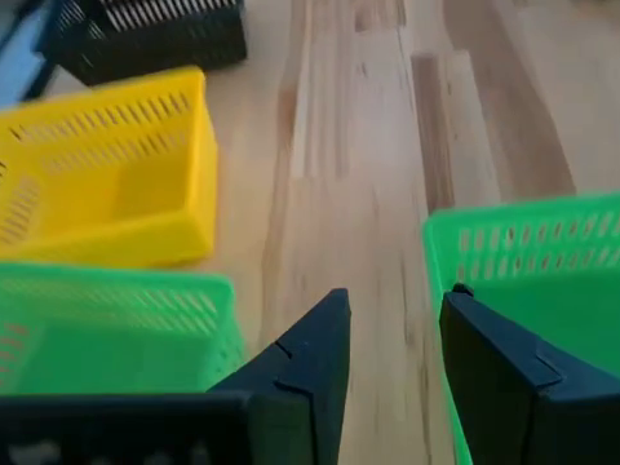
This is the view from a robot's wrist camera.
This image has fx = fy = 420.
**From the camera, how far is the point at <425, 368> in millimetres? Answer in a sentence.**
That's 201mm.

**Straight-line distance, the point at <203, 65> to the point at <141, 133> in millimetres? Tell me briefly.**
Best guess: 96mm.

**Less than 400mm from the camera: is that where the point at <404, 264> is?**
yep

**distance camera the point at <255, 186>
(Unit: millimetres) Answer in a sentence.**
I'd say 286mm.

